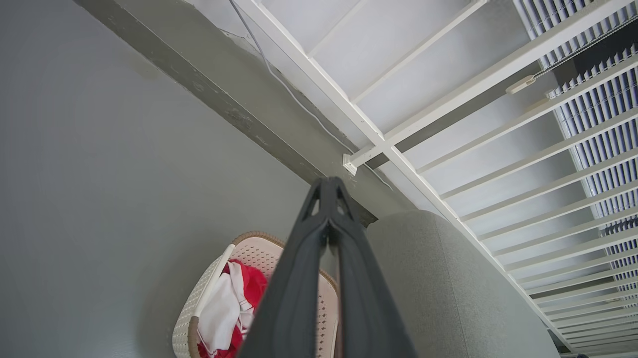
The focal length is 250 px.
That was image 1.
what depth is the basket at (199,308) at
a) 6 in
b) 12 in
b
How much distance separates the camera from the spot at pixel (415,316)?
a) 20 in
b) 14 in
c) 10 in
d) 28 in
a
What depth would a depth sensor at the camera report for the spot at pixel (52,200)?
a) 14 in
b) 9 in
a
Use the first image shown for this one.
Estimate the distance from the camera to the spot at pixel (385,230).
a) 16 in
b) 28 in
b
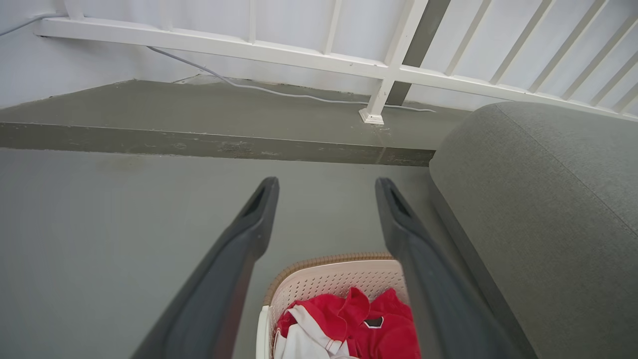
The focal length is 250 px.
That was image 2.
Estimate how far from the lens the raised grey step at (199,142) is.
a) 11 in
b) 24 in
b
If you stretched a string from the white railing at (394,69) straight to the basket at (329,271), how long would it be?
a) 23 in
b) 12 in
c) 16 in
a
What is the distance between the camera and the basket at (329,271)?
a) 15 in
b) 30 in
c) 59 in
a
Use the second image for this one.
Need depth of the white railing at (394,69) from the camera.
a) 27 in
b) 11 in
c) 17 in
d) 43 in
a
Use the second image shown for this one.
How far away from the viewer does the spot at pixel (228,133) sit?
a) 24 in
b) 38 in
a
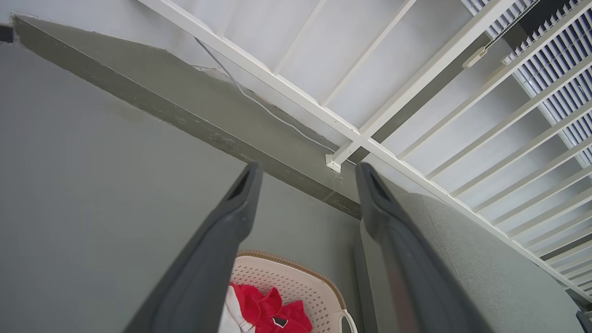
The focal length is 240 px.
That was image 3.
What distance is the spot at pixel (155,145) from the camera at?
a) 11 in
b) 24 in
b
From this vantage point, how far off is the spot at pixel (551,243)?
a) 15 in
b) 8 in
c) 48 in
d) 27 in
c
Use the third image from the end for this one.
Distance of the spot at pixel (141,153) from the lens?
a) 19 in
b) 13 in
a
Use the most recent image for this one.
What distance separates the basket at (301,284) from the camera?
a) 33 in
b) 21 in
b
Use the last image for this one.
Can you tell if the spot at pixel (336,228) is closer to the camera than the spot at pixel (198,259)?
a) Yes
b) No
b
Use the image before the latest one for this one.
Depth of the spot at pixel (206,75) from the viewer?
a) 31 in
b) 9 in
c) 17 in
a
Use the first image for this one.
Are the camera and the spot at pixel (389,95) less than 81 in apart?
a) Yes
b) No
a
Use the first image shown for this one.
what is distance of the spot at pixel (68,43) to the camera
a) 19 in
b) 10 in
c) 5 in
a
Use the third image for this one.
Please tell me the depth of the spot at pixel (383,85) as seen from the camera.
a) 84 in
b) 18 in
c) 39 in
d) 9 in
c
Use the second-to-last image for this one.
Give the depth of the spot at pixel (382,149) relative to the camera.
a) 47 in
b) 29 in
b
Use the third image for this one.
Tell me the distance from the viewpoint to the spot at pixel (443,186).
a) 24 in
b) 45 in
b
